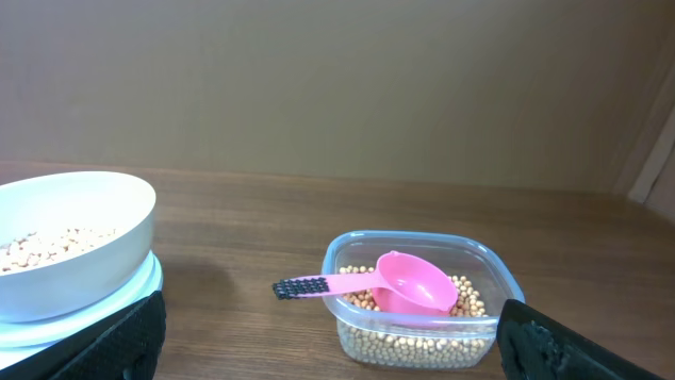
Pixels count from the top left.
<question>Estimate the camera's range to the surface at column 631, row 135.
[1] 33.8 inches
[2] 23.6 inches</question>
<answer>[2]</answer>
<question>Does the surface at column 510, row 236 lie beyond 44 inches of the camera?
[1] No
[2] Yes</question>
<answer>[1]</answer>
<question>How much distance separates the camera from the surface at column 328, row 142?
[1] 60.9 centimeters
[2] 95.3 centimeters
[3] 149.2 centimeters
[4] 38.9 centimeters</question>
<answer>[1]</answer>
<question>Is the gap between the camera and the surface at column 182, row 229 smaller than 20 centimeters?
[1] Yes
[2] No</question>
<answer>[2]</answer>
